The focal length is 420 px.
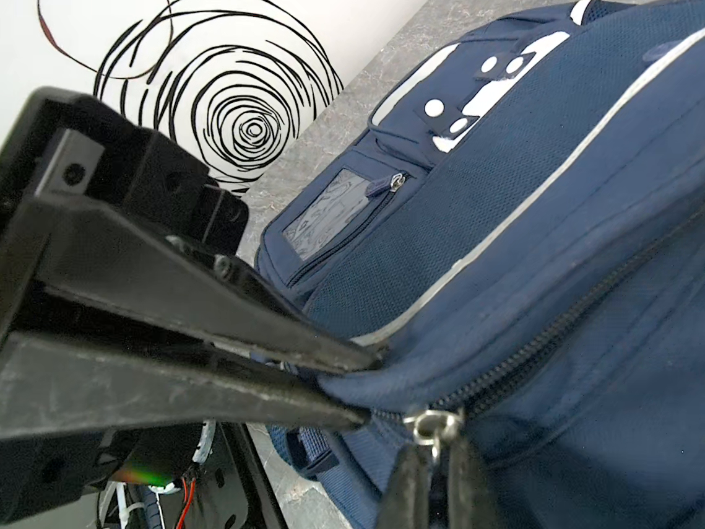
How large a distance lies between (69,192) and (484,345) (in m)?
0.113

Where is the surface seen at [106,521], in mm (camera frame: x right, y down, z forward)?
(-205, 205, 431)

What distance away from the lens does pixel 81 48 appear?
50.6 centimetres

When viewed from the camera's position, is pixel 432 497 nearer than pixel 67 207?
Yes

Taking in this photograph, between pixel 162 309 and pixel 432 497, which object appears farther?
pixel 162 309

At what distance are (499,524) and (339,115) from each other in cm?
53.5

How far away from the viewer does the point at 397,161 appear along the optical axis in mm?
350

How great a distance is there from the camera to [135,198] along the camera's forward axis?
0.472 ft

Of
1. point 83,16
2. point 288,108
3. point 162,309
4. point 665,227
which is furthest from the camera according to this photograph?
point 288,108

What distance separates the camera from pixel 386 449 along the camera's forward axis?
0.345 ft

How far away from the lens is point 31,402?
10.4 cm

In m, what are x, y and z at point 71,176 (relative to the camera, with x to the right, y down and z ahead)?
(-0.074, -0.023, 0.129)

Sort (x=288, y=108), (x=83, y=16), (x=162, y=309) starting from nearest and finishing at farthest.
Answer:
1. (x=162, y=309)
2. (x=83, y=16)
3. (x=288, y=108)

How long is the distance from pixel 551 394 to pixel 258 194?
511 millimetres

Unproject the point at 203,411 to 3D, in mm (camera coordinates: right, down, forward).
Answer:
(-32, 30, 105)

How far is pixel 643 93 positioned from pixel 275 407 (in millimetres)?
144

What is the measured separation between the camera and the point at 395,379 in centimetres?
9.6

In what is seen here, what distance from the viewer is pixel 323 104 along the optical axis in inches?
25.44

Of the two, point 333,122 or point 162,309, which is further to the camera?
point 333,122

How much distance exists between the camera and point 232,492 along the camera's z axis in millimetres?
354

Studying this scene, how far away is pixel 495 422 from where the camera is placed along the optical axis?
97mm

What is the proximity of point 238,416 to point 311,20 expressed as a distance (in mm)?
596

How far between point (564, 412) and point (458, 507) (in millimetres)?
40
